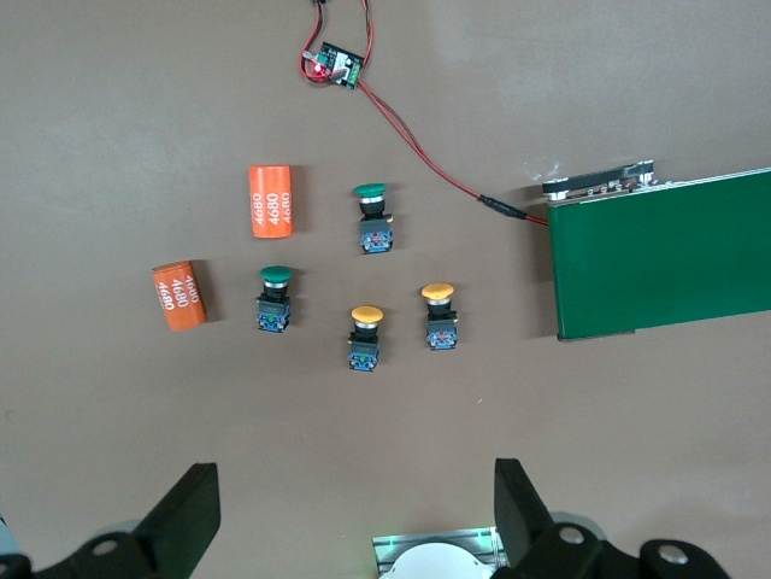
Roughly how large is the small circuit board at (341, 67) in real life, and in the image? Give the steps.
Physical size ≈ 5.0 cm
Opposite edges: (316, 57), (358, 74)
Size in the image = sqrt((358 - 316)^2 + (74 - 57)^2) = 45 px
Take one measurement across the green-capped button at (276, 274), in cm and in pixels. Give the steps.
Physical size ≈ 3.8 cm
Opposite edges: (260, 274), (292, 274)
Size in the image = 292 - 260 = 32 px
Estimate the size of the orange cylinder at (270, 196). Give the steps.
Physical size ≈ 8.1 cm
Opposite edges: (269, 166), (272, 238)
Size in the image = sqrt((272 - 269)^2 + (238 - 166)^2) = 72 px
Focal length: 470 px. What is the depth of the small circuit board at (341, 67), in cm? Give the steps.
Depth = focal length * physical size / size in the image = 470 * 5.0 / 45 = 52.2 cm
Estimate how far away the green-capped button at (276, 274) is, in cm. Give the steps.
Depth = focal length * physical size / size in the image = 470 * 3.8 / 32 = 55.8 cm
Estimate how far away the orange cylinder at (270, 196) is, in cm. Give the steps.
Depth = focal length * physical size / size in the image = 470 * 8.1 / 72 = 52.9 cm
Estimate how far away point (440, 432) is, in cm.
64.4
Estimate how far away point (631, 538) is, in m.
0.67
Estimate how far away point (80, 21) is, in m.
0.52
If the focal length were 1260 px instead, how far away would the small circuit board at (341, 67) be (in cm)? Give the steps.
Depth = focal length * physical size / size in the image = 1260 * 5.0 / 45 = 140.0 cm
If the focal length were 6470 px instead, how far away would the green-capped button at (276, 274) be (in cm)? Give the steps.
Depth = focal length * physical size / size in the image = 6470 * 3.8 / 32 = 768.3 cm
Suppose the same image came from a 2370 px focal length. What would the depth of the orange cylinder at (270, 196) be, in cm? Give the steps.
Depth = focal length * physical size / size in the image = 2370 * 8.1 / 72 = 266.6 cm
